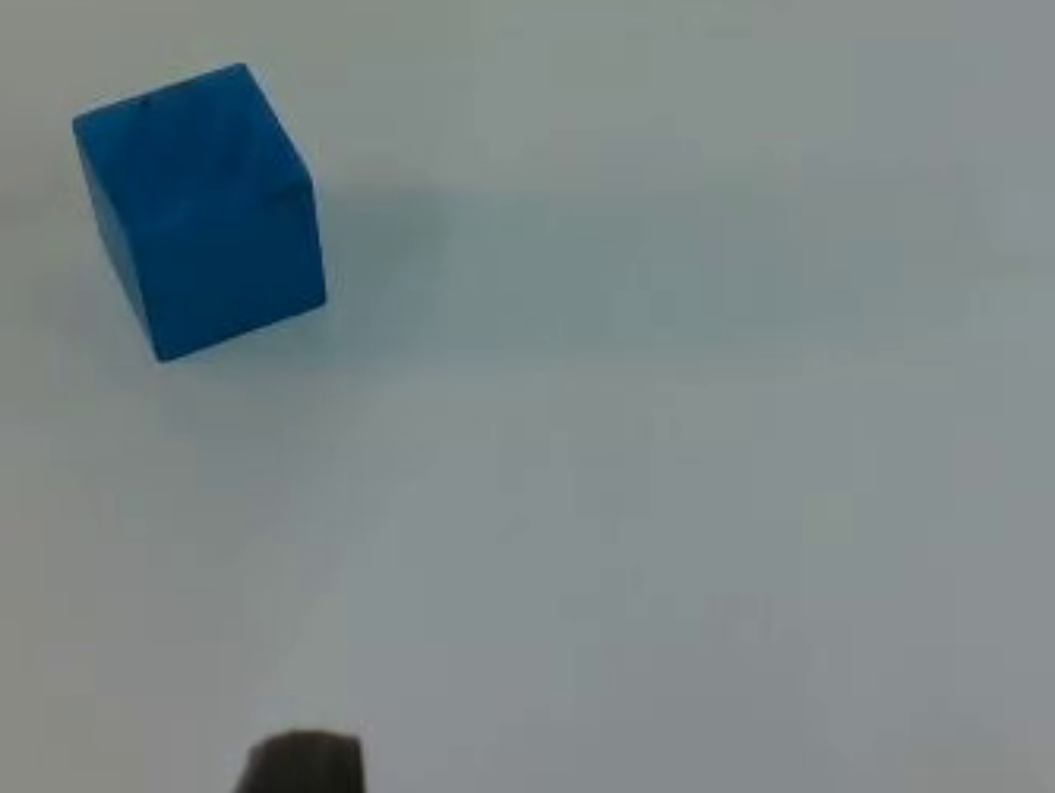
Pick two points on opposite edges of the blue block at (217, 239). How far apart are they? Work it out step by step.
Physical size ≈ 6.6 cm
Edges: (164, 91), (250, 328)
Apparent size = √((250 - 164)² + (328 - 91)²) = 252 px
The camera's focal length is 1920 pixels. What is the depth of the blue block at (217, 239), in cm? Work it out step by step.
Depth = focal length · physical size / apparent size = 1920 · 6.6 / 252 = 50.3 cm
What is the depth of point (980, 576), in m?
0.452
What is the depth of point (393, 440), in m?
0.488
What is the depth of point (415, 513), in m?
0.472
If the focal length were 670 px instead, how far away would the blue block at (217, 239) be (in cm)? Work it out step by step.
Depth = focal length · physical size / apparent size = 670 · 6.6 / 252 = 17.5 cm
